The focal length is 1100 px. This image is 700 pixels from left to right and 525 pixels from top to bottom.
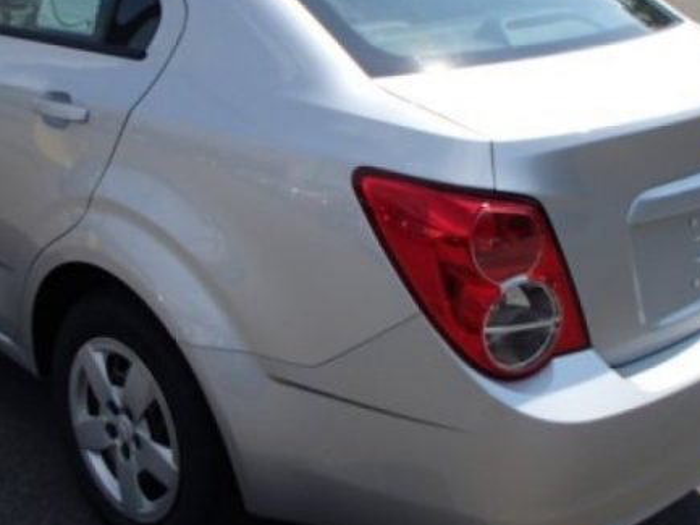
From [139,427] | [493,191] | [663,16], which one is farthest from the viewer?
[663,16]

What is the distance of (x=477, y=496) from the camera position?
83.9 inches

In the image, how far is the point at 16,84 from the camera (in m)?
2.82

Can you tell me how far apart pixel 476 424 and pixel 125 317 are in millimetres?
907

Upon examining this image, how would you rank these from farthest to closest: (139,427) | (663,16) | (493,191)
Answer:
(663,16) > (139,427) > (493,191)

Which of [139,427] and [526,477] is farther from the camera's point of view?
[139,427]

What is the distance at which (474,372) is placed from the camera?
6.81 ft

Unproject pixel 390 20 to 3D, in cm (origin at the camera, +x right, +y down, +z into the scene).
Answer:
(9, -57, 256)

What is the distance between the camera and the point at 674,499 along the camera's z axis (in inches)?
95.1

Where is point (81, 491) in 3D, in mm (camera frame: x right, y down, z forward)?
(-713, 610, 2903)

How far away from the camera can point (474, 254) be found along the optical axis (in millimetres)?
2044

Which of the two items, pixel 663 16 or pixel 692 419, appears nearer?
pixel 692 419

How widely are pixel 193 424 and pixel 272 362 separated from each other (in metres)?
0.32

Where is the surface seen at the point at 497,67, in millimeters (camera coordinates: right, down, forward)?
(326, -436, 2461)

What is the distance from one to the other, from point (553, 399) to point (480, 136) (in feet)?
1.68

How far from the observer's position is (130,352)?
2.58m

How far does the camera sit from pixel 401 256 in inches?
81.4

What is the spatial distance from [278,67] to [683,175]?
863mm

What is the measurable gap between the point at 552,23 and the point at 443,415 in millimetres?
1202

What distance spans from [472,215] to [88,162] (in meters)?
1.04

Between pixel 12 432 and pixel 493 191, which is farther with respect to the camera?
pixel 12 432

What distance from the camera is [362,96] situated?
7.25 feet

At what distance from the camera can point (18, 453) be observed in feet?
10.4
